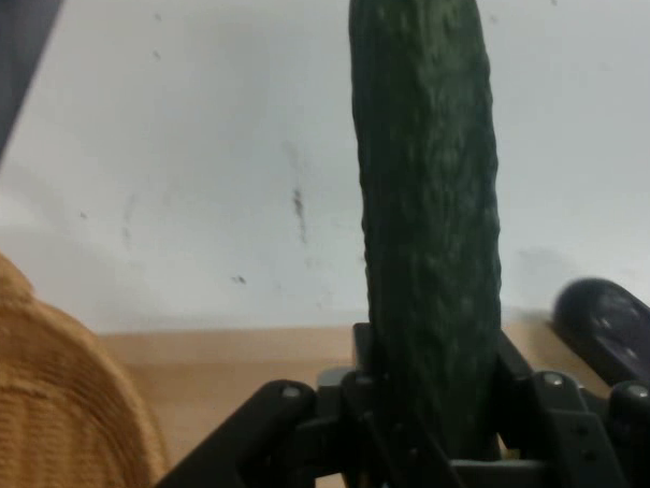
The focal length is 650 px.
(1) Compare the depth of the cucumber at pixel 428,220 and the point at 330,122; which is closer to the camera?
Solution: The cucumber at pixel 428,220.
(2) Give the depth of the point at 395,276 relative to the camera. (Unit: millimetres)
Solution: 140 mm.
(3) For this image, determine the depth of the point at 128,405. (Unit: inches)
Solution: 12.0 in.
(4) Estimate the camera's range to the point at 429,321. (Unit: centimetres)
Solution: 13.8 cm.
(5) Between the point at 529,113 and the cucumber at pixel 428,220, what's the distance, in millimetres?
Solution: 331 mm.
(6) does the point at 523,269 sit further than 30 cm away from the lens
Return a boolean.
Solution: True
